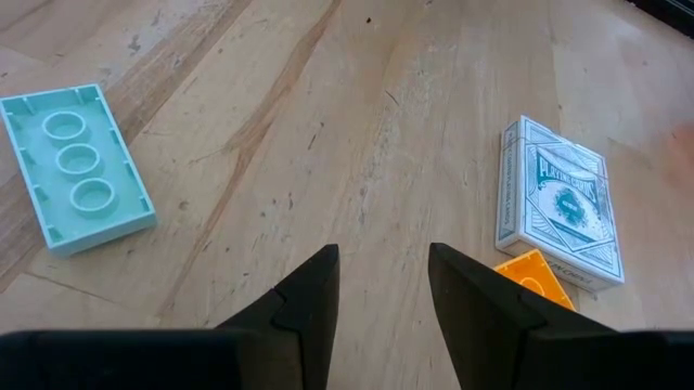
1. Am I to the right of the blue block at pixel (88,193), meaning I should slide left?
Yes
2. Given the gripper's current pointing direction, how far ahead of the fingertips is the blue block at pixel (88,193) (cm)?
About 1.9cm
